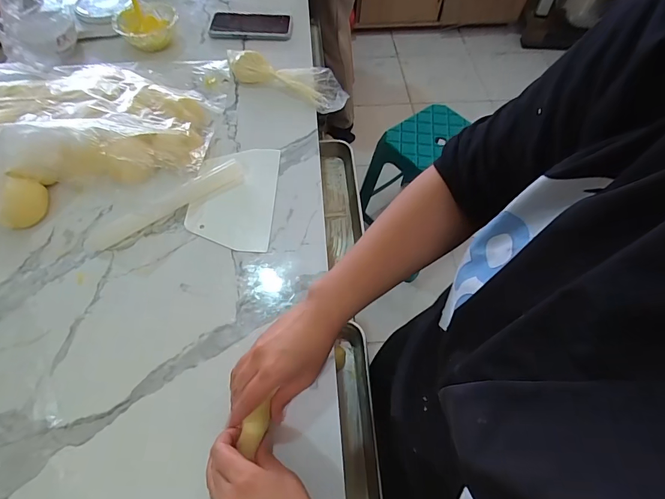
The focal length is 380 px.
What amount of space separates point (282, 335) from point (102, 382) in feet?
0.728

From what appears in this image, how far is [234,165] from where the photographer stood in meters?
0.544

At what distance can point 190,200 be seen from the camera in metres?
0.521

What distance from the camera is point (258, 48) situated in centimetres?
74.2

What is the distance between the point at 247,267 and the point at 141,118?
0.290 m

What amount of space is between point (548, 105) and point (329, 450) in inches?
14.00

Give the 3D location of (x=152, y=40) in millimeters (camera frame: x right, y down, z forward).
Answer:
(-334, -385, 675)

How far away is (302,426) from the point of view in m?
0.391

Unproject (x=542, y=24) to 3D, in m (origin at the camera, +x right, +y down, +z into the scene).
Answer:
(1.056, -1.135, 1.989)

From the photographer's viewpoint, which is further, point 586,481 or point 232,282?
point 232,282

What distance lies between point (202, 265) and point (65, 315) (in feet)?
0.558

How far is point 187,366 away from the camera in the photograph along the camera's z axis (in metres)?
0.416

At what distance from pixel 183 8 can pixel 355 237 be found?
0.610m

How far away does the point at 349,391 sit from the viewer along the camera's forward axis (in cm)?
61.8

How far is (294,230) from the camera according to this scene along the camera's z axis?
0.517m

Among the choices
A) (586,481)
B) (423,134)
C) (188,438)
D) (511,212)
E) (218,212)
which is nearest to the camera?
(586,481)

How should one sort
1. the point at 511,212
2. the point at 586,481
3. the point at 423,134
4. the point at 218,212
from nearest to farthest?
1. the point at 586,481
2. the point at 511,212
3. the point at 218,212
4. the point at 423,134

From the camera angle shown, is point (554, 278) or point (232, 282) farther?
point (232, 282)

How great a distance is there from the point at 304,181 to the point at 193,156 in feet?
0.527

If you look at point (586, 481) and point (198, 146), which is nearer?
point (586, 481)

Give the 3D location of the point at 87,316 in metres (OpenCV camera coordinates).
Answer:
(-0.295, 0.081, 0.436)

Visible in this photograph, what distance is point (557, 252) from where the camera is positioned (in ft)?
0.661

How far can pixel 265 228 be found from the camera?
1.682 ft
